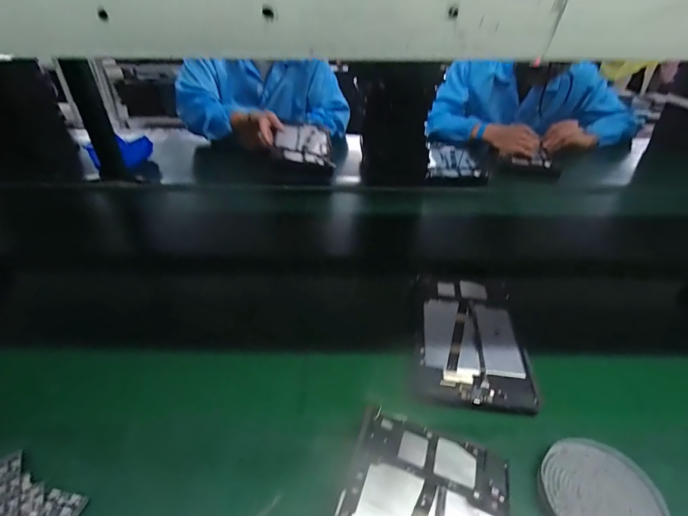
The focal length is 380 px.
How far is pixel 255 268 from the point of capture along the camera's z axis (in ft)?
3.309

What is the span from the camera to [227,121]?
1.052m

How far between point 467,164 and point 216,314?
2.500 ft

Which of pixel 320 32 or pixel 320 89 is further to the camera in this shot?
pixel 320 89

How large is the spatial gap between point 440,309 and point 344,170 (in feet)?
2.727

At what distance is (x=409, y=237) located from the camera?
1009 millimetres

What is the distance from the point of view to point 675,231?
99.8 cm

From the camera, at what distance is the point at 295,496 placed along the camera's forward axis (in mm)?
401

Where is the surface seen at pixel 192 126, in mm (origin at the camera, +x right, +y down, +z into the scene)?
(-423, -368, 1070)

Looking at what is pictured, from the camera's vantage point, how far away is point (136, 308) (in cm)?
88.7

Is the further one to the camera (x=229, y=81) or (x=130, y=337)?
(x=229, y=81)

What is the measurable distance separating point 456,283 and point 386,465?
34.3 centimetres

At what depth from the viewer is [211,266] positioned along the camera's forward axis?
974 mm

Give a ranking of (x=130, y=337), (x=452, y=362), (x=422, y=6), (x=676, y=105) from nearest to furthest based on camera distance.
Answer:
1. (x=422, y=6)
2. (x=452, y=362)
3. (x=130, y=337)
4. (x=676, y=105)

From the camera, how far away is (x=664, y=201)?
1.149 metres

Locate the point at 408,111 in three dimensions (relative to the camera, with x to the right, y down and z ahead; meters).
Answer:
(0.146, -0.333, 0.868)

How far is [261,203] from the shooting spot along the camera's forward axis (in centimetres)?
99.6

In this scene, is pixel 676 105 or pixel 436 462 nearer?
pixel 436 462

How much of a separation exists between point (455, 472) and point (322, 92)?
1.081 m

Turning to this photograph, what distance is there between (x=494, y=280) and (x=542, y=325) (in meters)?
0.103

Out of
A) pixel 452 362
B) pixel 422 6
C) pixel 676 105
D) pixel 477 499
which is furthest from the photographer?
pixel 676 105

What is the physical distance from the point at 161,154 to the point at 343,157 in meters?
0.555

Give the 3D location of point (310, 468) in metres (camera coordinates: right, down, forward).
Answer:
(-0.037, 0.231, 0.418)
